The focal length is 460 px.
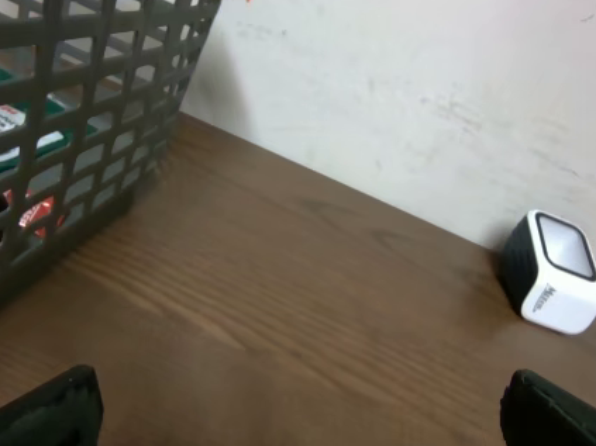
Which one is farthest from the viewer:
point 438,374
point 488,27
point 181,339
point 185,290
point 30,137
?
point 488,27

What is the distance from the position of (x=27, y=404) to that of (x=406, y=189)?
0.576 metres

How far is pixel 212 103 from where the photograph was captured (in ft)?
2.013

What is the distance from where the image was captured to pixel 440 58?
0.535m

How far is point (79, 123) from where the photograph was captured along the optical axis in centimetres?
23.3

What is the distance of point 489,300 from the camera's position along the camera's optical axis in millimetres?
507

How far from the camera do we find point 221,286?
1.200 ft

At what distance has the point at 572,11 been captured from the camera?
492mm

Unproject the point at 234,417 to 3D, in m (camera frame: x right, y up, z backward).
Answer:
(-0.038, -0.117, -0.273)

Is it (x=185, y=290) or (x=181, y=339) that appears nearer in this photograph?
(x=181, y=339)

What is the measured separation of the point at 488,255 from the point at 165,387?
1.565 ft

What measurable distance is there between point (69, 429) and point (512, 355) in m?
0.439

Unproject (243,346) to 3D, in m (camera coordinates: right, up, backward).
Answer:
(-0.039, -0.088, -0.322)

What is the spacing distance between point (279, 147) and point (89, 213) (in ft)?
1.116

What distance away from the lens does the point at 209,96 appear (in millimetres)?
611

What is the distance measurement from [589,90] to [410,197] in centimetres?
23.8

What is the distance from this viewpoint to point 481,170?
58.2 cm

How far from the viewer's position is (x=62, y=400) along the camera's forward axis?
0.262 ft

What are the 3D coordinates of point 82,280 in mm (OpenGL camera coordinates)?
(-149, -40, -317)

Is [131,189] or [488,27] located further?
[488,27]

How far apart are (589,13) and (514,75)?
9.2cm

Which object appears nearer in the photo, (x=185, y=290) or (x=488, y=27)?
(x=185, y=290)

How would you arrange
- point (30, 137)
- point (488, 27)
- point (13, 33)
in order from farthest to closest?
point (488, 27) → point (30, 137) → point (13, 33)
